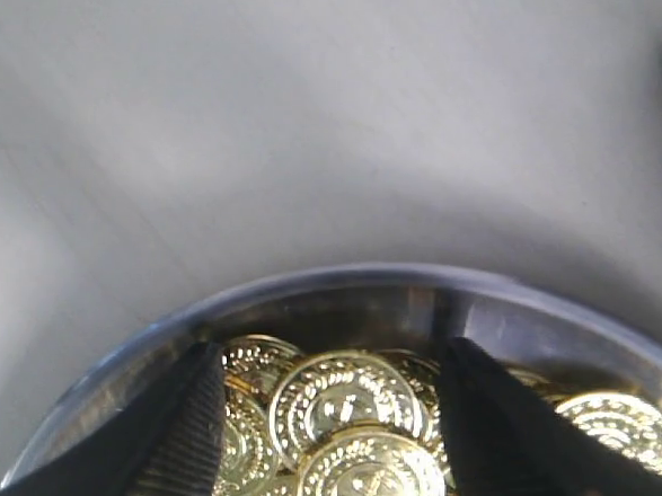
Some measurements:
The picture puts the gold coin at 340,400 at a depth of 4.8 inches.
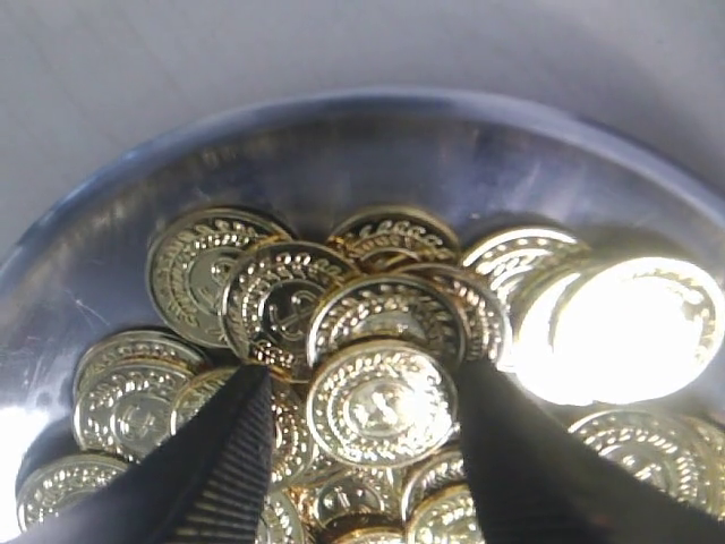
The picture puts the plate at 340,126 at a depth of 4.1 inches.
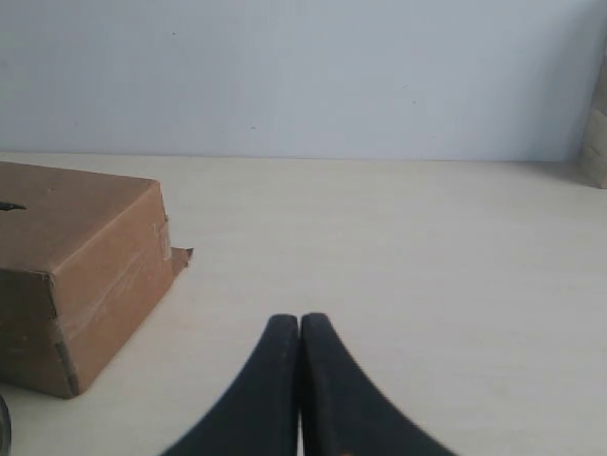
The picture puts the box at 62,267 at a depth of 12.1 inches.
